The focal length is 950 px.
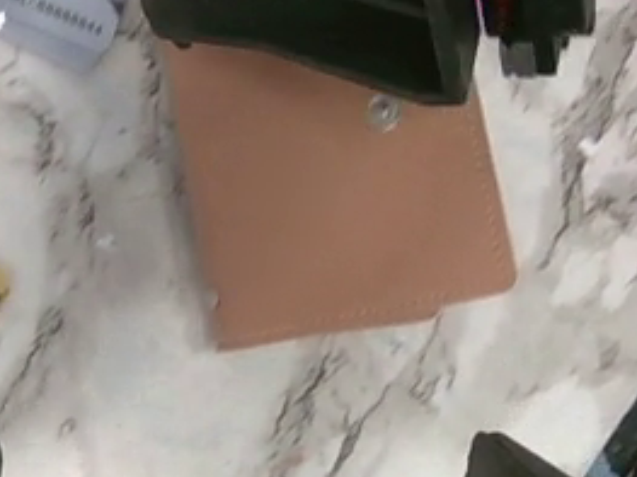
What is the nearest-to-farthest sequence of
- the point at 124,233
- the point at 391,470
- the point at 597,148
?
the point at 124,233 < the point at 391,470 < the point at 597,148

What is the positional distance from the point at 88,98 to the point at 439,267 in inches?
4.19

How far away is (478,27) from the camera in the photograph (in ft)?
0.624

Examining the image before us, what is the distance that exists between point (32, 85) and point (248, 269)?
75 mm

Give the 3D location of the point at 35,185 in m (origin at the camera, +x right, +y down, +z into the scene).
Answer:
(-0.075, -0.014, 0.251)

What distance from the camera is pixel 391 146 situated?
262 mm

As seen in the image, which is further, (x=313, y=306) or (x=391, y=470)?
(x=391, y=470)

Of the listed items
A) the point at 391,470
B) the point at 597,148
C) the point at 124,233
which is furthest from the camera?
the point at 597,148

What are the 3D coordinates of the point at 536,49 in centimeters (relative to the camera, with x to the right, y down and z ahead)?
(3.9, -3.4, 17.8)

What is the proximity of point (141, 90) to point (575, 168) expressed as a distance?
14.7cm

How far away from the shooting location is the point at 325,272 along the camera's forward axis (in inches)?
10.27

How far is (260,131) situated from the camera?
0.846 feet

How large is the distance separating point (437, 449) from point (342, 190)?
0.093m

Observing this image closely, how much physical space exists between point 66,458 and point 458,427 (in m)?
0.125

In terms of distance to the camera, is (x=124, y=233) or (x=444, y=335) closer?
(x=124, y=233)

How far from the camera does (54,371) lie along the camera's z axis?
0.251 meters

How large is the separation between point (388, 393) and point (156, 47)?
0.123 metres

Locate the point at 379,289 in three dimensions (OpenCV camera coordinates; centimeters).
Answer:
(1.6, 1.4, 26.4)

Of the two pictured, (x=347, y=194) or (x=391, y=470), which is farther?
(x=391, y=470)

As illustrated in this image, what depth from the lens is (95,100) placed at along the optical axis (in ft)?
0.849

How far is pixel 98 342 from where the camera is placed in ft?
0.839

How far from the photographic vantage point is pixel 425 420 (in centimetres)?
29.7

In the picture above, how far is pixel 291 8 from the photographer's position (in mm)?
206
